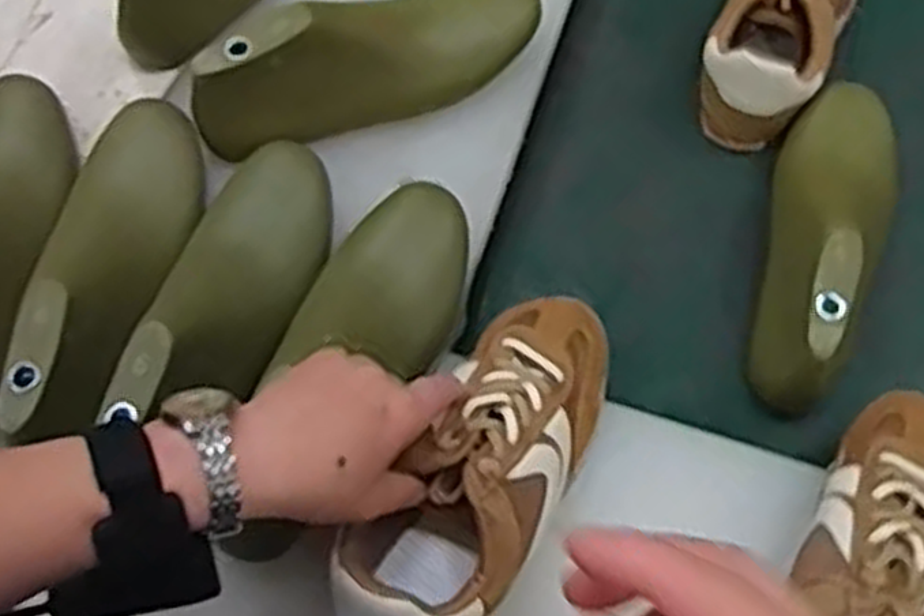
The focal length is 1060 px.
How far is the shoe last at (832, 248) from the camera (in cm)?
65.8
